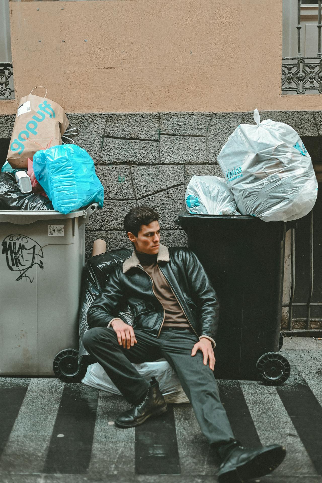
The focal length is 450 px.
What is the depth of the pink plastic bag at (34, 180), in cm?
337.1
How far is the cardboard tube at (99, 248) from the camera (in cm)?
393.0
